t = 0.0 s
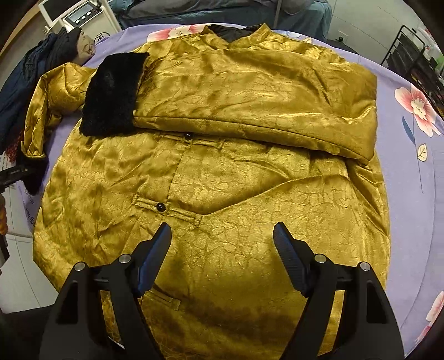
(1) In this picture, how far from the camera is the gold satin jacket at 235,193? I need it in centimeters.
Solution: 16.8 centimetres.
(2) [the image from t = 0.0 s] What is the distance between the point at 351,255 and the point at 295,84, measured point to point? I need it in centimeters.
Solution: 20.0 centimetres.
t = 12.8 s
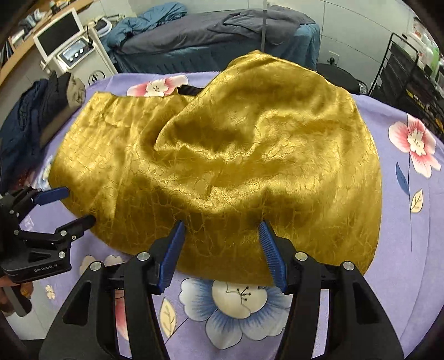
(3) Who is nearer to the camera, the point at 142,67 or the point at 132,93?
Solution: The point at 132,93.
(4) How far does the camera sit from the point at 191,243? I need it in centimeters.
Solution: 12.5 centimetres.
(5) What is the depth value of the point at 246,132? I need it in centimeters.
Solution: 14.3 centimetres.
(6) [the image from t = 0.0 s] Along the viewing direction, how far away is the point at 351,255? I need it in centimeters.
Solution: 11.6 centimetres.
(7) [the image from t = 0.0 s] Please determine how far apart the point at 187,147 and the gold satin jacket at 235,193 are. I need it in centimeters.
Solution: 7.8 centimetres.
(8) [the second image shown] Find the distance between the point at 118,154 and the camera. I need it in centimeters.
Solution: 19.2 centimetres.
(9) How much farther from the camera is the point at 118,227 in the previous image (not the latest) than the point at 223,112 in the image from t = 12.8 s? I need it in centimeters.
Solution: 2.4 centimetres.
